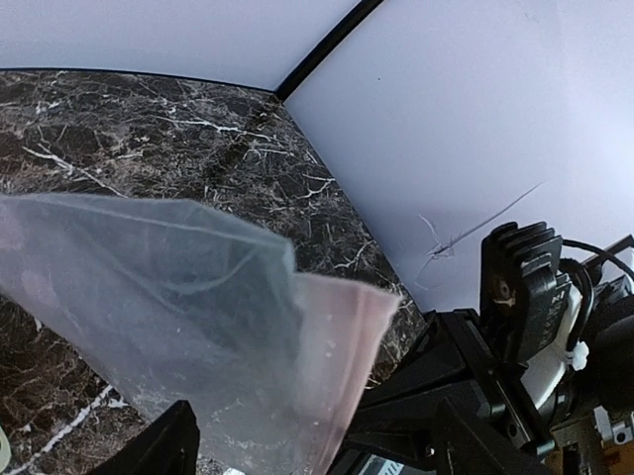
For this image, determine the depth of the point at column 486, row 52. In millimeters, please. 611mm
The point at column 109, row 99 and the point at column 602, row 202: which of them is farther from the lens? The point at column 602, row 202
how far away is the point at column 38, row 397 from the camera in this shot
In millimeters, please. 216mm
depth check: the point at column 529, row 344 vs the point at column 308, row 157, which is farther The point at column 308, row 157
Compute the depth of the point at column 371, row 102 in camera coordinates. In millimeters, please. 797mm
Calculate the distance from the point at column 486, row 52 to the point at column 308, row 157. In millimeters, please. 492mm
